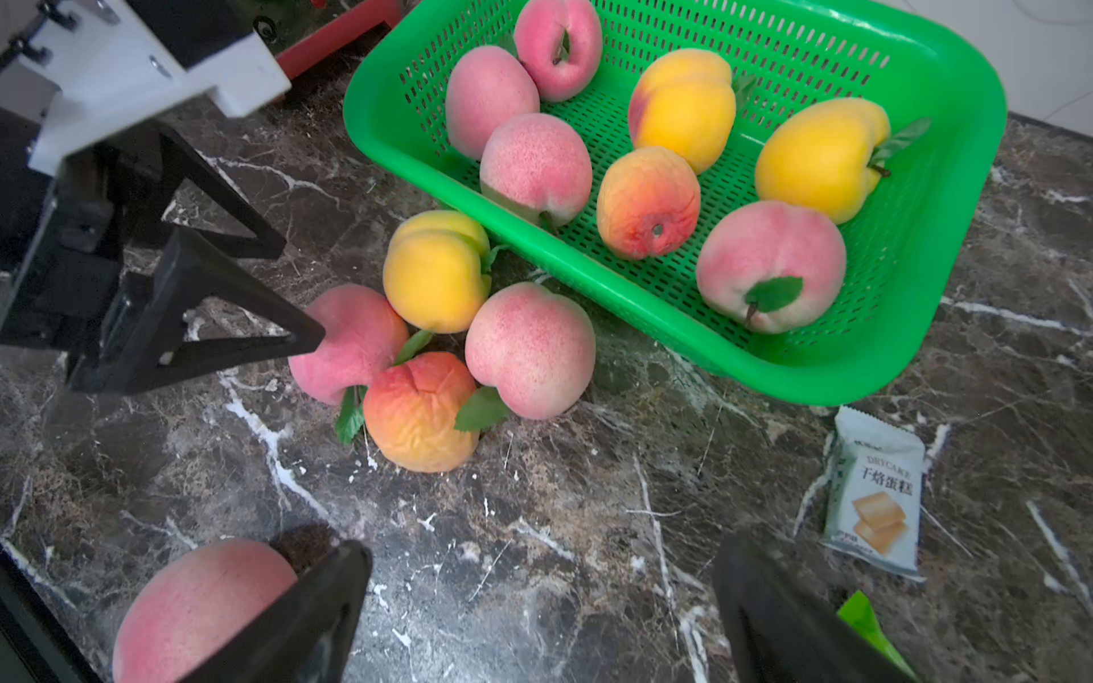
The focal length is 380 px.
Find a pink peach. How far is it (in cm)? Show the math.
Pixel: (491, 86)
Edge pixels: (446, 128), (521, 66)
Size in pixels = √((521 − 446)² + (128 − 66)²) = 97 px
Actual size ≈ 7.3 cm
Distance = focal length × actual size / size in pixels = 380 × 7.3 / 97 = 28.6 cm
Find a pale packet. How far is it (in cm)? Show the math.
Pixel: (878, 456)
Edge pixels: (873, 563), (887, 423)
Size in pixels = √((887 − 873)² + (563 − 423)²) = 141 px
Actual size ≈ 8.4 cm
Distance = focal length × actual size / size in pixels = 380 × 8.4 / 141 = 22.6 cm
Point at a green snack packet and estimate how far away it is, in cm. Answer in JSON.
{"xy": [859, 608], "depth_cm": 21.9}
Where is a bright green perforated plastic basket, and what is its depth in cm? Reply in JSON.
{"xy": [837, 48], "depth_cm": 26.8}
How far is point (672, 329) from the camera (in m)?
0.190
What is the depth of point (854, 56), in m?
0.266
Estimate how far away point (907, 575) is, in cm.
21.9
